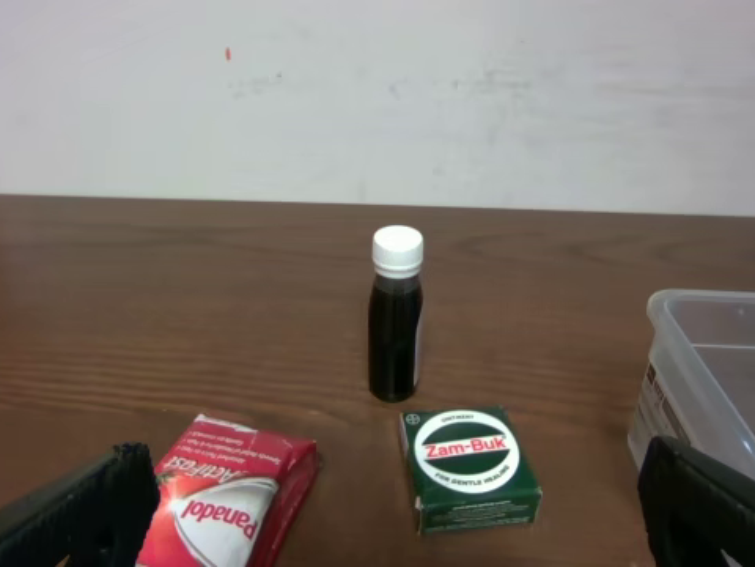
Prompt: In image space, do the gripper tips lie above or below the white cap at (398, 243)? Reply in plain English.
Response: In the picture, the gripper tips are below the white cap at (398, 243).

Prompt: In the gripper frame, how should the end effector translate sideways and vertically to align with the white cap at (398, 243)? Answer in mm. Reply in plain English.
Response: Shift 8 millimeters right and 34 millimeters down.

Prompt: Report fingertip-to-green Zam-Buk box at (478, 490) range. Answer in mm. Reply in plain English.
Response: About 183 millimeters.

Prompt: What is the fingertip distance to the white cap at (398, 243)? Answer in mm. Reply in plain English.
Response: Looks like 203 millimeters.

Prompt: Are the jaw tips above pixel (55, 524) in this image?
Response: Yes.

